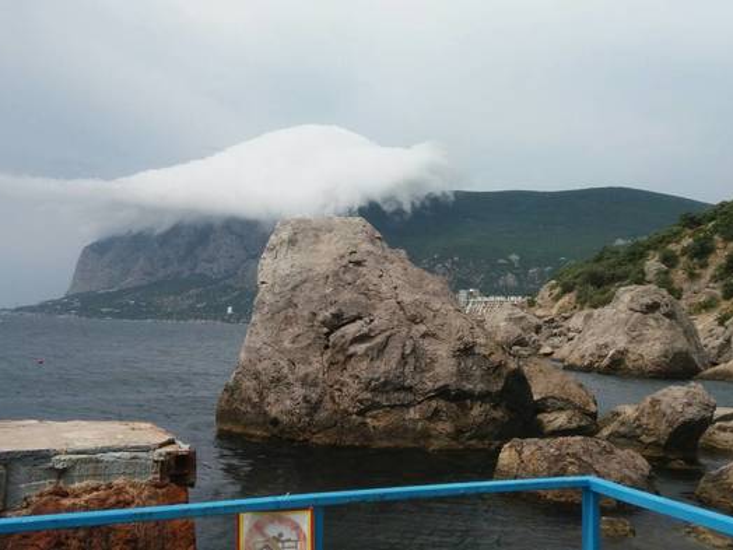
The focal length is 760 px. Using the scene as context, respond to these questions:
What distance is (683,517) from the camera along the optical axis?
13.9 feet

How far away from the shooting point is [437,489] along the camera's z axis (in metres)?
4.99

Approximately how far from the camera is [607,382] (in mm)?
44573

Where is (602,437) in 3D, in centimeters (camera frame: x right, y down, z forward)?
(714, 492, 2280)

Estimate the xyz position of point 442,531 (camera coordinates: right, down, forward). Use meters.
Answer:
(1.44, 4.83, 14.25)

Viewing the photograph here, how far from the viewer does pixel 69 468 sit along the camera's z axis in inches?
365

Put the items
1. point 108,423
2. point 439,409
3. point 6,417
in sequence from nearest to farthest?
point 108,423, point 439,409, point 6,417

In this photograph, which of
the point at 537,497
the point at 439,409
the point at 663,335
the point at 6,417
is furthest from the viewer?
the point at 663,335

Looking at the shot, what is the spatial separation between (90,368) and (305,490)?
46197 mm

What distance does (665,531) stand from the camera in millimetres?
14035

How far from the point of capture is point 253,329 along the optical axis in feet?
80.8

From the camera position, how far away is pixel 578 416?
24.9 meters

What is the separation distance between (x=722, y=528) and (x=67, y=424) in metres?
9.37

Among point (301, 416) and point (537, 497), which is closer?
point (537, 497)

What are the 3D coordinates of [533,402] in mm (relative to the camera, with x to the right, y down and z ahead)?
(5489, 4180, 24749)

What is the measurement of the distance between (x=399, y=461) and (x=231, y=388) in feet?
22.5

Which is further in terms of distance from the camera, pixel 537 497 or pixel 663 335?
pixel 663 335

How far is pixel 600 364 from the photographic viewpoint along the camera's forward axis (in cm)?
5149

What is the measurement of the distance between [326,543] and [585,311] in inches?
2654

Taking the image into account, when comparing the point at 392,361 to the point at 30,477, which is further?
the point at 392,361

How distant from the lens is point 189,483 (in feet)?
32.1

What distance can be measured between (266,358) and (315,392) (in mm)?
2022

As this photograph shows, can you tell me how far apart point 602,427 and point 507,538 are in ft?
38.9
